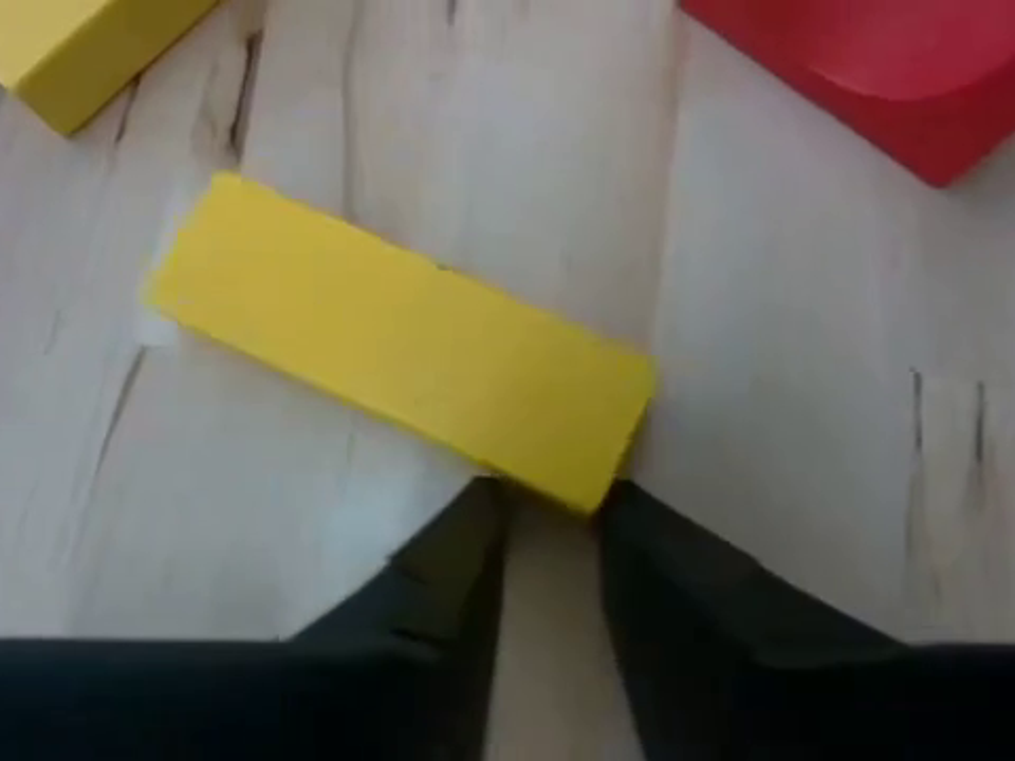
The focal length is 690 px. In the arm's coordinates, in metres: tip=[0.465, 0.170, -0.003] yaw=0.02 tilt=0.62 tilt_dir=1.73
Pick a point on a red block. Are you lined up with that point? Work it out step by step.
Red block: at (963, 94)
Where the gripper would land, going straight down: (551, 507)
Error right in the picture ≈ 0.054 m
Error up in the picture ≈ 0.048 m
Picture right, in the arm's axes = (cos(yaw), sin(yaw)) = (cos(0.02), sin(0.02)) = (1.000, 0.020)
Picture up, in the arm's axes = (-sin(yaw), cos(yaw)) = (-0.020, 1.000)
Move = error right × picture right + error up × picture up = 0.054 × (1.000, 0.020) + 0.048 × (-0.020, 1.000) = (0.053, 0.049) m
New position = tip + move = (0.465, 0.170) + (0.053, 0.049) = (0.518, 0.219) m
Distance to move = √(0.053² + 0.049²) = 0.072 m
Lined up (within 0.02 m)? 0.072 ≥ 0.02, so no
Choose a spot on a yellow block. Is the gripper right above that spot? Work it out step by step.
Yellow block: at (13, 34)
Where the gripper would land, going straight down: (551, 507)
Error right in the picture ≈ -0.073 m
Error up in the picture ≈ 0.063 m
Picture right, in the arm's axes = (cos(yaw), sin(yaw)) = (cos(0.02), sin(0.02)) = (1.000, 0.020)
Picture up, in the arm's axes = (-sin(yaw), cos(yaw)) = (-0.020, 1.000)
Move = error right × picture right + error up × picture up = -0.073 × (1.000, 0.020) + 0.063 × (-0.020, 1.000) = (-0.074, 0.062) m
New position = tip + move = (0.465, 0.170) + (-0.074, 0.062) = (0.391, 0.232) m
Distance to move = √((-0.074)² + 0.062²) = 0.097 m
Lined up (within 0.02 m)? 0.097 ≥ 0.02, so no
